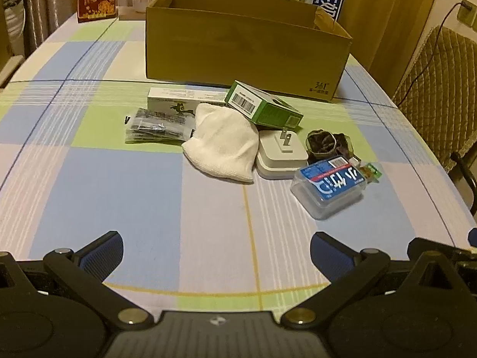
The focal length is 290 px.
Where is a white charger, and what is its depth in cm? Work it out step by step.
Pixel: (282, 155)
Endpoints: (257, 154), (307, 156)
Size in the image = √((307 − 257)² + (156 − 154)²) = 50 px
Real size ≈ 6.1 cm
Distance = focal length × real size / size in the image = 290 × 6.1 / 50 = 35.4 cm
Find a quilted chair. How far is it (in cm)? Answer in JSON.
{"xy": [454, 97], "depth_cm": 68.4}
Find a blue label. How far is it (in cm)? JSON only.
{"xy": [332, 186], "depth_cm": 29.6}
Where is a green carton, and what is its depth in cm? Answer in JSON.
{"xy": [262, 107], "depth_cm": 31.8}
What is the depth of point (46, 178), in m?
0.292
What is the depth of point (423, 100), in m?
0.829
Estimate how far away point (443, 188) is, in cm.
36.6
